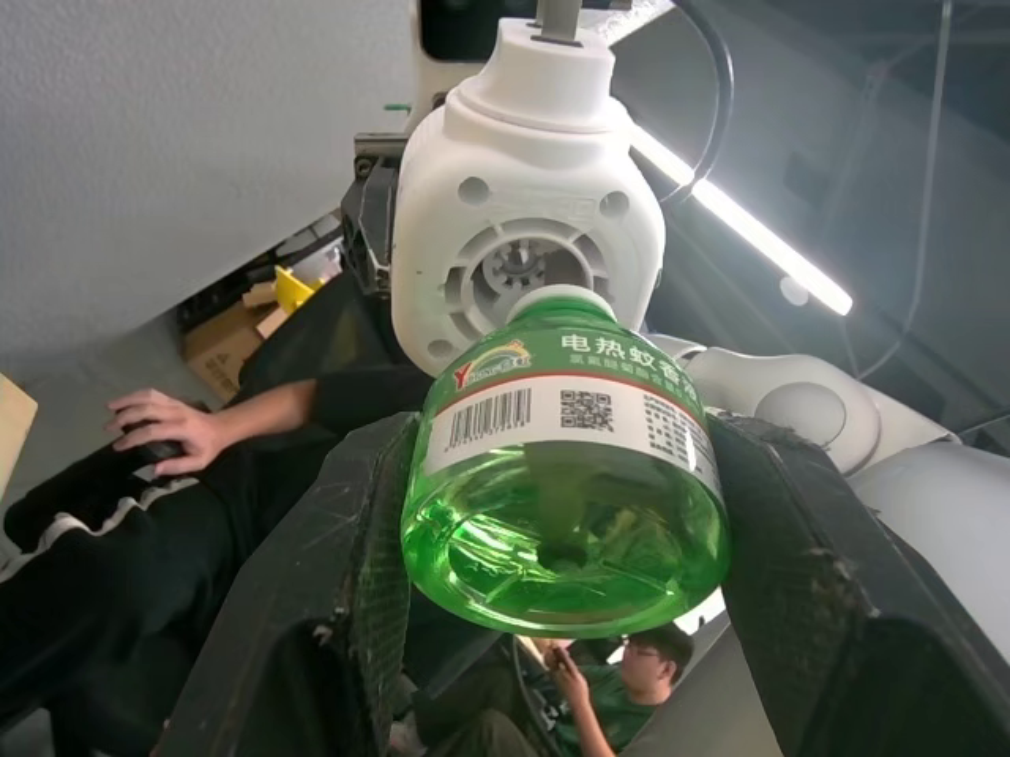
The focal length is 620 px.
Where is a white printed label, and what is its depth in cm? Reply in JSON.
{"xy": [542, 409], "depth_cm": 7.5}
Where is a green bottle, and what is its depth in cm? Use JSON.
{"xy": [562, 511], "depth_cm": 7.8}
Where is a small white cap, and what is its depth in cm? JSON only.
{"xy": [559, 290], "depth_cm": 11.6}
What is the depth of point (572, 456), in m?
0.07
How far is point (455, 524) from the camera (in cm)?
7.9
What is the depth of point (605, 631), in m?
0.09
